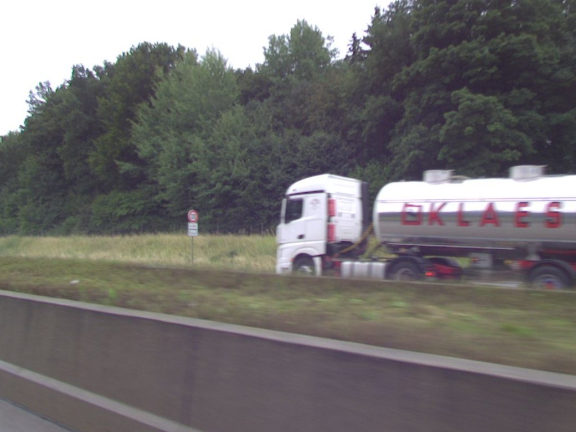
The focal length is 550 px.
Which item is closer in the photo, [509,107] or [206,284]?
[206,284]

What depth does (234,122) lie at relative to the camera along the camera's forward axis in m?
57.5

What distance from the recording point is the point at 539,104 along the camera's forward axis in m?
44.1

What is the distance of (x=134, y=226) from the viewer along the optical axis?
219 feet

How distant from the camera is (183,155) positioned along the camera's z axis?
2376 inches

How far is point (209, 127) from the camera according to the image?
2319 inches

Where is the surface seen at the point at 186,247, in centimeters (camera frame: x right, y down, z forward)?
(-783, 240, 4262)

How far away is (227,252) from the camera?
38443 mm

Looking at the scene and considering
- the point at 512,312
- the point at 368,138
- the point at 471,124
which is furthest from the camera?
the point at 368,138

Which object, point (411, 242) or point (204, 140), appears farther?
point (204, 140)

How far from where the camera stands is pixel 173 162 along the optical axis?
198 ft

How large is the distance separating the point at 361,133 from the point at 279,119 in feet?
42.2

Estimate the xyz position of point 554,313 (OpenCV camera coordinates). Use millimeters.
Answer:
(1856, 659, 3831)

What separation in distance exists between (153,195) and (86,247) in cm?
2086

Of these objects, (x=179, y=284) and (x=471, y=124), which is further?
(x=471, y=124)

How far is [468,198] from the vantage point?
1507 centimetres

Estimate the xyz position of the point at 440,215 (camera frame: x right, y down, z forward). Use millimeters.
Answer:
(4261, -14, 15421)

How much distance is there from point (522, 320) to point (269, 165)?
52.1 metres

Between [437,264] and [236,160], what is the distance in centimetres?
4089

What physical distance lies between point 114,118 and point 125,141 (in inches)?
124

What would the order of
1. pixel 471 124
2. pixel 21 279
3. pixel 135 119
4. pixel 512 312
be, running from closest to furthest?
pixel 512 312, pixel 21 279, pixel 471 124, pixel 135 119

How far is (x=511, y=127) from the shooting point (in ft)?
133

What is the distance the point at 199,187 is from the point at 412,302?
5564 centimetres
